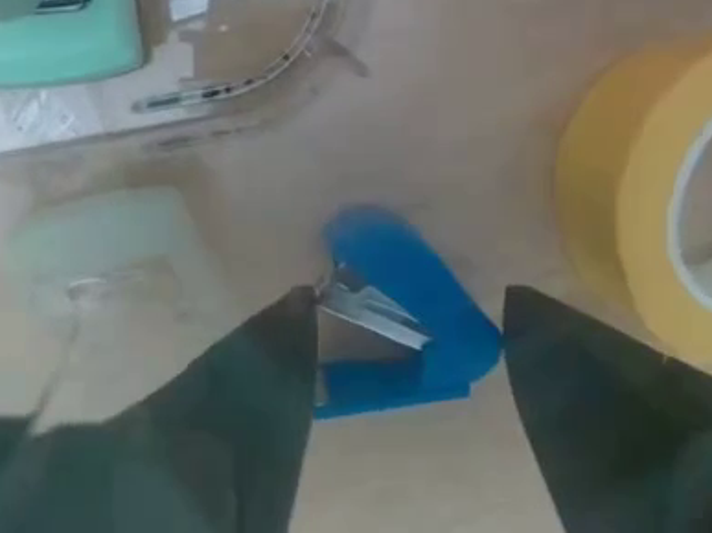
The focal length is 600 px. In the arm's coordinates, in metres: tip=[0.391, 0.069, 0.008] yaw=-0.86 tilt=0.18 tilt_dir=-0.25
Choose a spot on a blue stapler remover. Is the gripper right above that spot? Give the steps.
Blue stapler remover: pixel (396, 322)
Where the gripper would land: (409, 312)
Gap right in the picture ≈ -0.003 m
Gap up in the picture ≈ -0.002 m
Picture right, in the arm's axes = (cos(yaw), sin(yaw)) = (cos(-0.86), sin(-0.86)) = (0.652, -0.758)
Picture up, in the arm's axes = (-sin(yaw), cos(yaw)) = (0.758, 0.652)
Move = gap right · picture right + gap up · picture up = -0.003 · (0.652, -0.758) + (-0.002) · (0.758, 0.652) = (-0.003, 0.001) m
Goal = tip + move = (0.391, 0.069) + (-0.003, 0.001) = (0.388, 0.070) m
Length of the move = √((-0.003)² + 0.001²) = 0.003 m
Lined up (within 0.02 m)? 0.003 < 0.02, so yes
